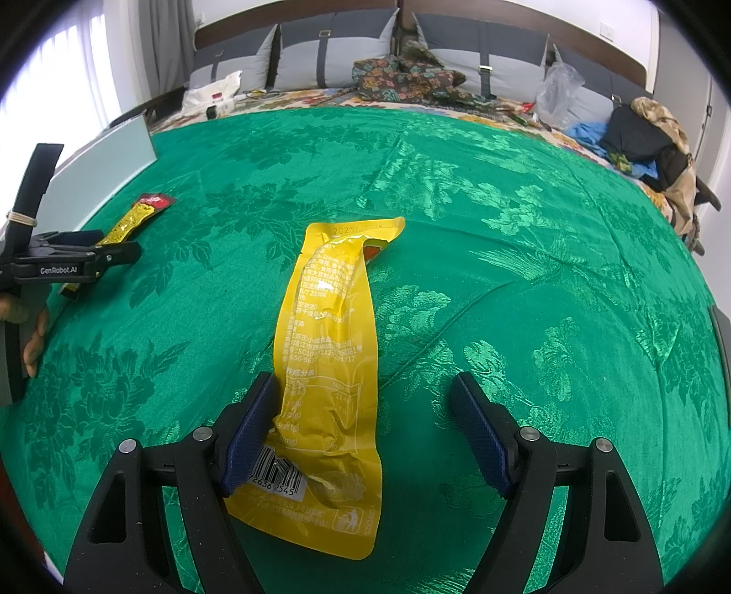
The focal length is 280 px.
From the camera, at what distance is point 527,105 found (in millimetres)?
727

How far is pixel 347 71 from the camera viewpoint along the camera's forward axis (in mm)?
888

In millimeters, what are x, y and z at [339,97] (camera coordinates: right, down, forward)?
(-81, -730, 817)

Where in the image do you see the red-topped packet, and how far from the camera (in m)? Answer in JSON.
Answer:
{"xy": [137, 215], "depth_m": 0.215}

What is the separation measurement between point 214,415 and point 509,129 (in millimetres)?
902

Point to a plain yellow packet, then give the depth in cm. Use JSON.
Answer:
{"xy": [329, 329], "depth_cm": 11.4}

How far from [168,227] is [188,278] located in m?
0.091

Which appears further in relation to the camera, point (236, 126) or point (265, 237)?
point (236, 126)

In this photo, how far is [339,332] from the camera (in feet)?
0.373

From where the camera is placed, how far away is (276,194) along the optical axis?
0.231 meters

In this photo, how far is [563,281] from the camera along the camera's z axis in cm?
16.0

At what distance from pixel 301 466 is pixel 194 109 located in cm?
160.4

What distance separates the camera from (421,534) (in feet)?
0.267

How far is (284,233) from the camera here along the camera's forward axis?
0.195 meters

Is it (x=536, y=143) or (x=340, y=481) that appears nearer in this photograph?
(x=340, y=481)

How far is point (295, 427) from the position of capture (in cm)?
9.4

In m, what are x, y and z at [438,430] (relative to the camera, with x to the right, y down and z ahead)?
(0.033, 0.055, 0.110)

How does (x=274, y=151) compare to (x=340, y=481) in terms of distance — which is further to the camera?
(x=274, y=151)

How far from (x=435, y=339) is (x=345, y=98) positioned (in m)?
1.003
